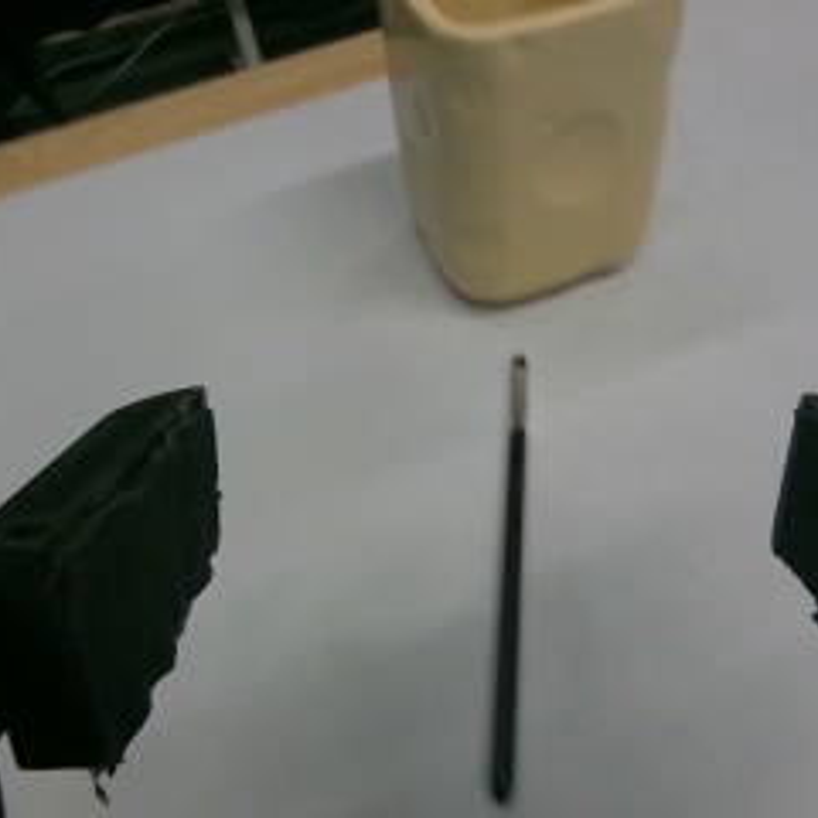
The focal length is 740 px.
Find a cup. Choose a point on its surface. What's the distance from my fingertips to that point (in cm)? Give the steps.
Where the fingertips would meet: at (492, 458), depth ≈ 11.4 cm
Cup: at (533, 141), depth ≈ 23.3 cm
Forward = object depth - fingertip depth = 23.3 - 11.4 = 11.9 cm
Right of the fingertips ≈ 2.3 cm
Down from the fingertips ≈ -9.2 cm
Straight-line distance = sqrt(forward^2 + right^2 + down^2) = sqrt(11.9^2 + 2.3^2 + (-9.2)^2) = 15.2 cm
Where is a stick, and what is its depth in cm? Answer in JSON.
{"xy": [509, 581], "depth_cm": 22.6}
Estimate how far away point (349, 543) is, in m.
0.24
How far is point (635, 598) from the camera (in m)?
0.22
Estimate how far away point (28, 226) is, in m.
0.36
